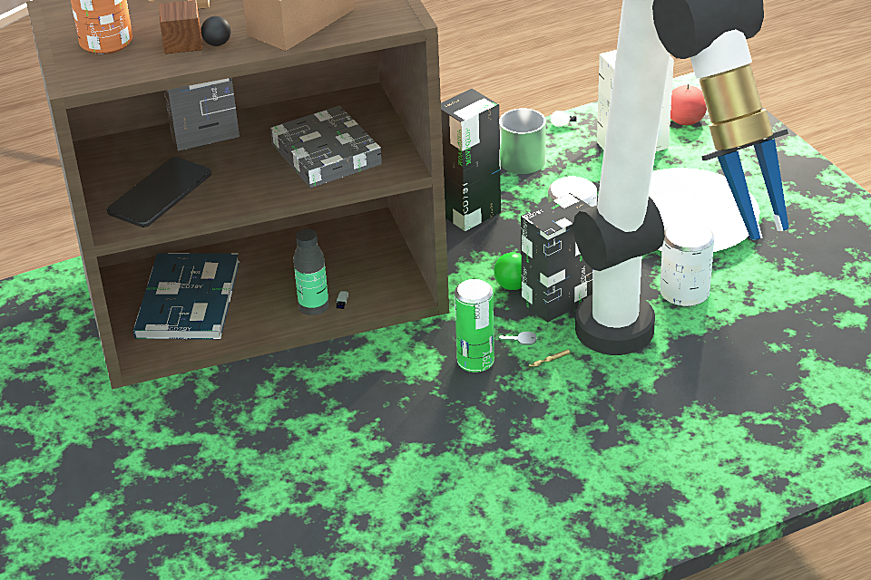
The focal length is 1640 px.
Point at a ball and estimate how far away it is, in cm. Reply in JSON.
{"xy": [508, 271], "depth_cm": 244.4}
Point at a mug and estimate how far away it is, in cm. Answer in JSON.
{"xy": [523, 140], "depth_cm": 268.0}
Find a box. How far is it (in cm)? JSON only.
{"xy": [471, 159], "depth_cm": 252.8}
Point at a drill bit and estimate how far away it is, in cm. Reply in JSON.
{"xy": [551, 358], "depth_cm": 234.7}
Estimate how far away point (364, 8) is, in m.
2.19
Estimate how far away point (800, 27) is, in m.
4.32
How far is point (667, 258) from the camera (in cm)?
239.7
